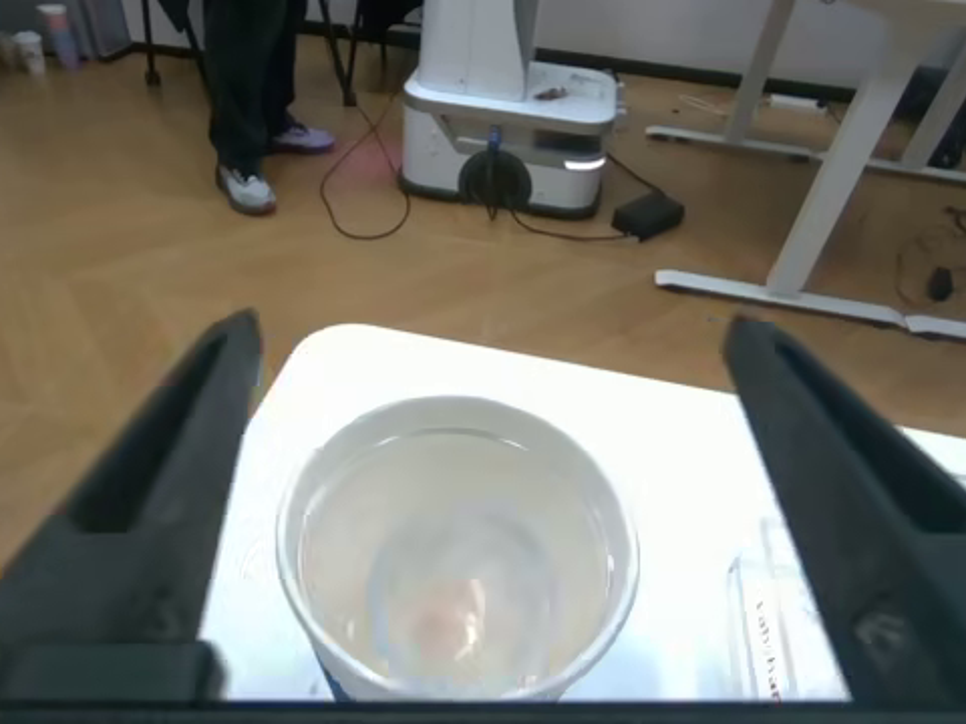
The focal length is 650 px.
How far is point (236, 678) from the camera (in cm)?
19.6
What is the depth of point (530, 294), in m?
1.555
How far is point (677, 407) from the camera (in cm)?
29.3
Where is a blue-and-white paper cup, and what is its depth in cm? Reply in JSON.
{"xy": [457, 544], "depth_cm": 14.8}
